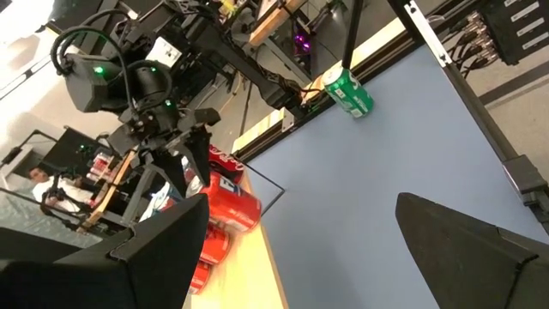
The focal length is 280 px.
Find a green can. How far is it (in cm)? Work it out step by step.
Position in the image: (344, 88)
Opposite edges: (328, 70), (365, 113)
Size in the image = √((365 − 328)² + (113 − 70)²) = 57 px
Actual size ≈ 14.1 cm
Distance from the camera = focal length × actual size ÷ size in the image = 280 × 14.1 ÷ 57 = 69.3 cm
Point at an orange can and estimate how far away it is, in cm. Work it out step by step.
Position in the image: (214, 252)
Opposite edges: (211, 264), (220, 229)
Size in the image = √((220 − 211)² + (264 − 229)²) = 36 px
Actual size ≈ 6.7 cm
Distance from the camera = focal length × actual size ÷ size in the image = 280 × 6.7 ÷ 36 = 52.1 cm
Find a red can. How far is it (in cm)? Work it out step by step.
Position in the image: (235, 206)
Opposite edges: (193, 180), (257, 223)
Size in the image = √((257 − 193)² + (223 − 180)²) = 77 px
Actual size ≈ 13.2 cm
Distance from the camera = focal length × actual size ÷ size in the image = 280 × 13.2 ÷ 77 = 48.0 cm
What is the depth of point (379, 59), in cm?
74.0
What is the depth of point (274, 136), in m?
0.93
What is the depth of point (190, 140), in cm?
41.0
